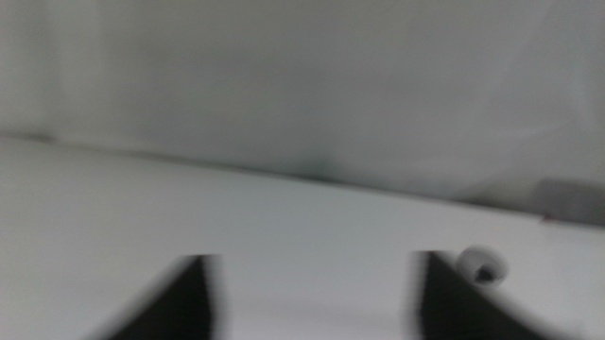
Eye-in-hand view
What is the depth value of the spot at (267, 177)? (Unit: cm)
Roughly 60.1 cm
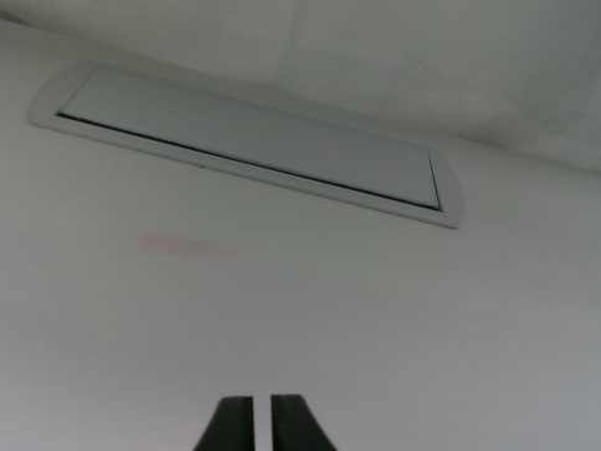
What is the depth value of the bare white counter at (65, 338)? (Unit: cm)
Roughly 26.9 cm
